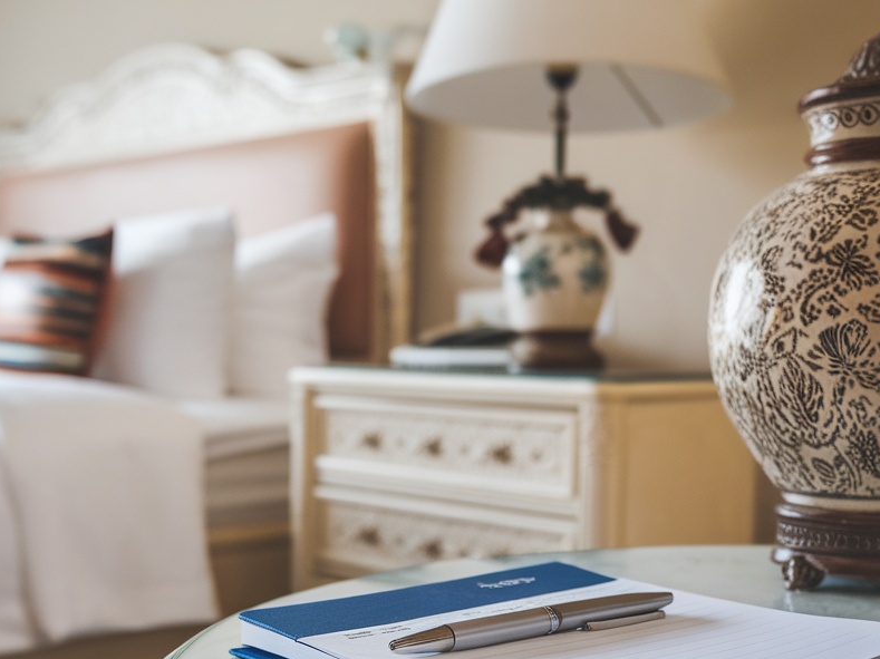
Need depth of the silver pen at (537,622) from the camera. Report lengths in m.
Close to 0.633m.
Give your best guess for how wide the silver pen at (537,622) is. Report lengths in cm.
Just about 1.1cm.
